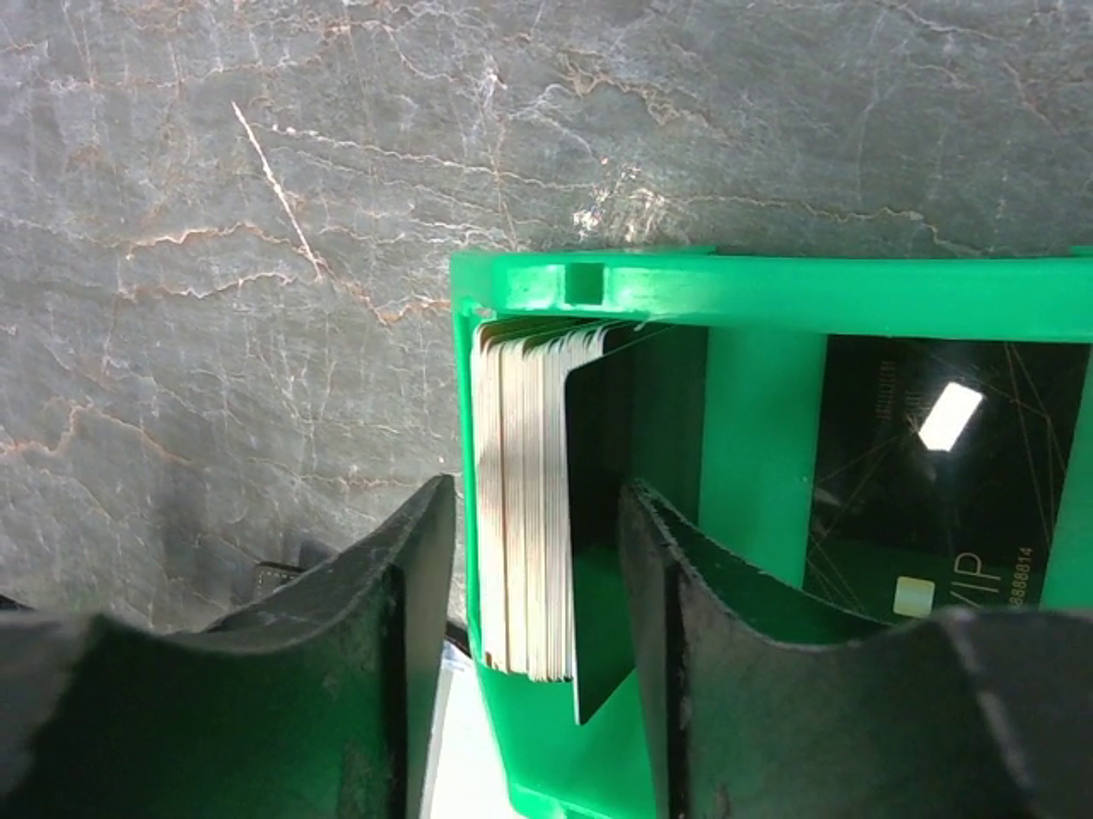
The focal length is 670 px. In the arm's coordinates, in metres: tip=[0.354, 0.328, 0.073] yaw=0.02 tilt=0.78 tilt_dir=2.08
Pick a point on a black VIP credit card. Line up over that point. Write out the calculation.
Black VIP credit card: pixel (943, 453)
Where the gripper would land: (534, 490)
Error right in the image: about 0.084 m
Error up in the image: about 0.006 m
Image right, in the arm's axes = (cos(yaw), sin(yaw)) = (cos(0.02), sin(0.02)) = (1.000, 0.020)
Image up, in the arm's axes = (-sin(yaw), cos(yaw)) = (-0.020, 1.000)
Move = error right * image right + error up * image up = 0.084 * (1.000, 0.020) + 0.006 * (-0.020, 1.000) = (0.084, 0.008) m
New position = tip + move = (0.354, 0.328) + (0.084, 0.008) = (0.438, 0.336) m
Distance to move = sqrt(0.084^2 + 0.008^2) = 0.084 m
Lined up to begin with (within 0.02 m)? 0.084 >= 0.02, so no
